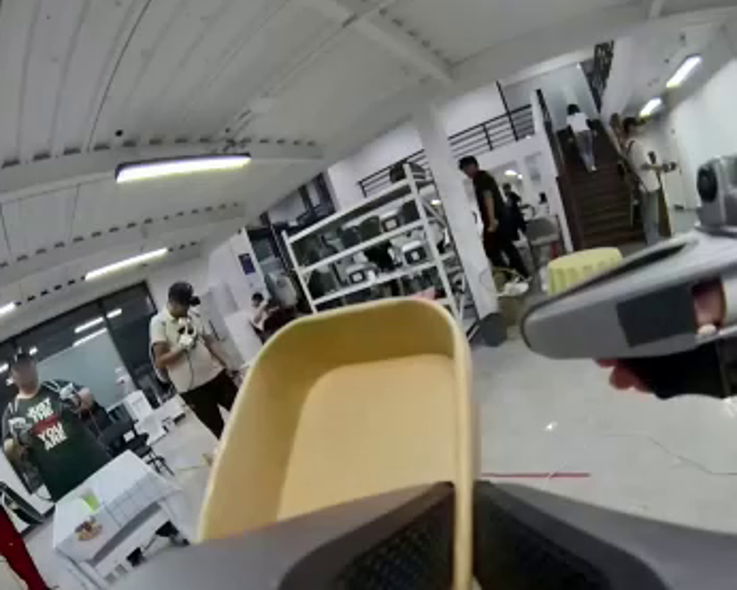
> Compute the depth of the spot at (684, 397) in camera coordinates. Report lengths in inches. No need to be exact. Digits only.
45
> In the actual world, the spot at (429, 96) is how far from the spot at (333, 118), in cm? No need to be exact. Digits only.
105
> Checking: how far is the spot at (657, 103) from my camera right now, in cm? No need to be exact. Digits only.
404
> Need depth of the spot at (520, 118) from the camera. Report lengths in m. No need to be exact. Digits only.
7.37
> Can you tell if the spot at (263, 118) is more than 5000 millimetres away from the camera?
Nope.
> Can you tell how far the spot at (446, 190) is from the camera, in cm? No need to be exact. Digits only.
333
